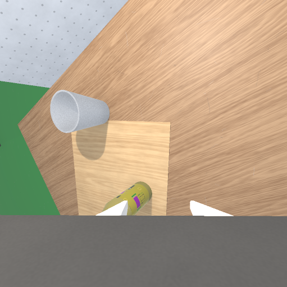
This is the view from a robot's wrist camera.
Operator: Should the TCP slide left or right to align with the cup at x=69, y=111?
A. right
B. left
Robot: B
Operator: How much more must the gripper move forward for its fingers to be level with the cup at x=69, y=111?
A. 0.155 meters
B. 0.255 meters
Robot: B
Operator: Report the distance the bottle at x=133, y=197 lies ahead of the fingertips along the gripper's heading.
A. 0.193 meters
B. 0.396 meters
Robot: A
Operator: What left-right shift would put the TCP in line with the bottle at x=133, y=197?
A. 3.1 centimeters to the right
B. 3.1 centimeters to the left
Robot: B
